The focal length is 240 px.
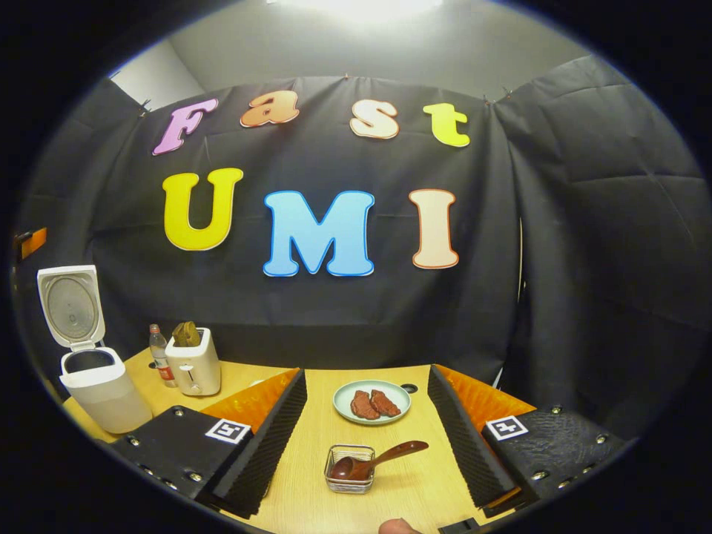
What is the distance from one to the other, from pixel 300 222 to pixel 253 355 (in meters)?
0.539

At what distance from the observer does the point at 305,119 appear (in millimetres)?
721

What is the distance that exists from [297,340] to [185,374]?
0.395m

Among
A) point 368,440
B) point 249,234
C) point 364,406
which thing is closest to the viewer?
point 368,440

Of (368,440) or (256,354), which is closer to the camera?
(368,440)

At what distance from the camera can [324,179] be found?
743 mm

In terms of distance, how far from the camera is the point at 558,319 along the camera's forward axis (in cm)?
53.8

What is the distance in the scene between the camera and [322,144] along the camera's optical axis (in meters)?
0.737

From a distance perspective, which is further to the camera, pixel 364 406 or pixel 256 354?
pixel 256 354

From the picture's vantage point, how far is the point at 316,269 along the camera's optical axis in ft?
2.447

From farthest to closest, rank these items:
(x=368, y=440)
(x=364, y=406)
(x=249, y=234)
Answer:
(x=249, y=234) > (x=364, y=406) > (x=368, y=440)

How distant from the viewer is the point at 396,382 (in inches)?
25.14

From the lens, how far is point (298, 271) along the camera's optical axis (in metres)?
0.741

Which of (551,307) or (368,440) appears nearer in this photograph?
(368,440)

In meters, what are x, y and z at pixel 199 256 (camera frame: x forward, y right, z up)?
(0.694, -0.536, 0.044)

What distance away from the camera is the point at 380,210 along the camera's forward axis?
2.490 ft

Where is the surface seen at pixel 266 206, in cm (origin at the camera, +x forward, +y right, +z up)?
(72.2, -29.3, 22.3)

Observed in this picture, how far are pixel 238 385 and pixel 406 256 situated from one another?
2.327 ft

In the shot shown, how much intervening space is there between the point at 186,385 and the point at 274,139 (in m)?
0.923

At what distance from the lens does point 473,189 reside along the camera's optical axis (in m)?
0.770

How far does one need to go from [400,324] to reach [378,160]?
0.640 m

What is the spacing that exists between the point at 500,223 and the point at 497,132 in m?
0.507

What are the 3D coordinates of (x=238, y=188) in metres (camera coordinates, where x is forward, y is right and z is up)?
(0.701, -0.400, 0.300)
